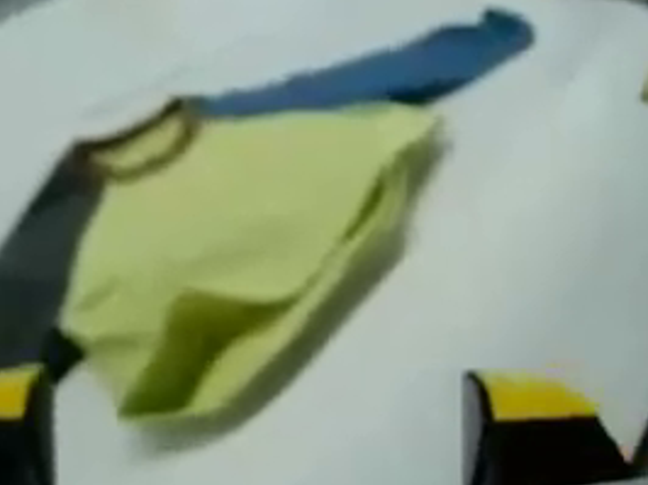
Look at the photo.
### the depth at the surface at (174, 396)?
In this image, the depth of the surface at (174, 396) is roughly 25.3 cm.

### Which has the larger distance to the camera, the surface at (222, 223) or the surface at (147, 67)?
Of the pair the surface at (222, 223) and the surface at (147, 67), the one farther out is the surface at (147, 67).

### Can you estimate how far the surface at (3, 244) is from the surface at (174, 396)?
A string stretched from the surface at (174, 396) to the surface at (3, 244) would measure 21.3 cm.

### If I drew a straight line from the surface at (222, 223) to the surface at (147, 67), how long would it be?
Measured in 3D, the distance from the surface at (222, 223) to the surface at (147, 67) is 32.9 cm.

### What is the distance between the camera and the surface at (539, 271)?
The distance from the camera to the surface at (539, 271) is 32.8 cm.

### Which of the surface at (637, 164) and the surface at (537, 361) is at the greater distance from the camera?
Depth comparison of the surface at (637, 164) and the surface at (537, 361): the farther is the surface at (637, 164).

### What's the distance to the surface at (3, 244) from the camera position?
The surface at (3, 244) appears at a camera distance of 35.2 cm.

